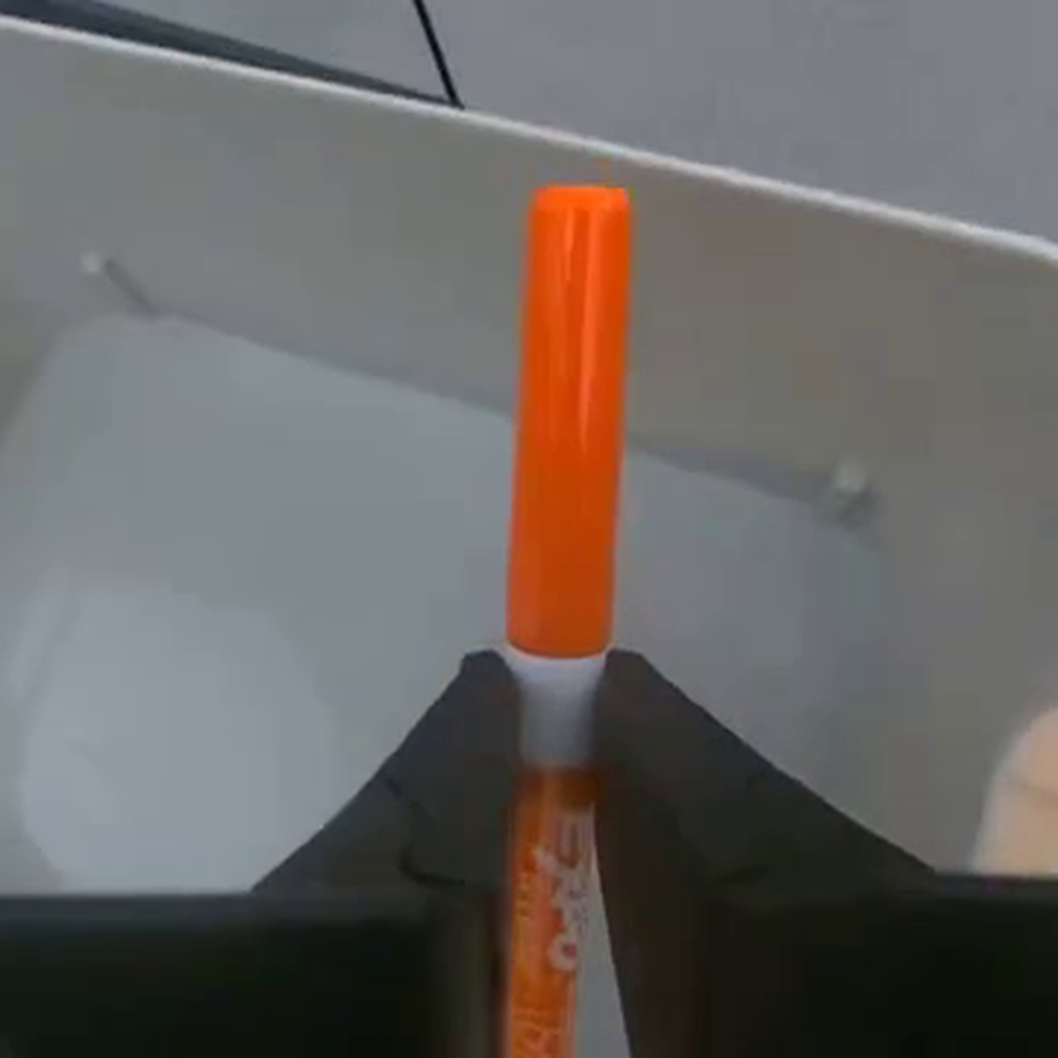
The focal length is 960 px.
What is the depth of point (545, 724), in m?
0.096
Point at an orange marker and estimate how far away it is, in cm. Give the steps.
Location: (559, 618)
Edges: (506, 620), (609, 625)
Size in the image = sqrt((609 - 506)^2 + (625 - 620)^2) = 103 px
Real size: about 1.0 cm
Distance from the camera = focal length * real size / size in the image = 960 * 1.0 / 103 = 9.3 cm
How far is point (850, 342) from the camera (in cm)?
11.5
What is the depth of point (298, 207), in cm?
13.3
